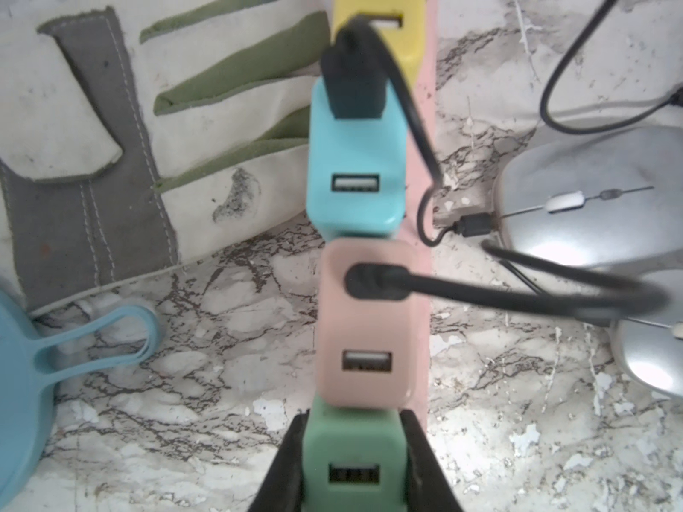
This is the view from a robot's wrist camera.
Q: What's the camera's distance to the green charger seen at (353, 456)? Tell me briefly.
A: The camera is 6.8 centimetres from the green charger seen at (353, 456).
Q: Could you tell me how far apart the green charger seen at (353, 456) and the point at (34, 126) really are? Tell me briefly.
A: About 19.4 centimetres.
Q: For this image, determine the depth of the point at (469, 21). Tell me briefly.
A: Estimated at 15.8 centimetres.
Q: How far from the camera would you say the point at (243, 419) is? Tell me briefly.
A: 13.9 centimetres, roughly.
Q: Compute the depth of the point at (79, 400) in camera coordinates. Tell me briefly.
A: Around 13.9 centimetres.
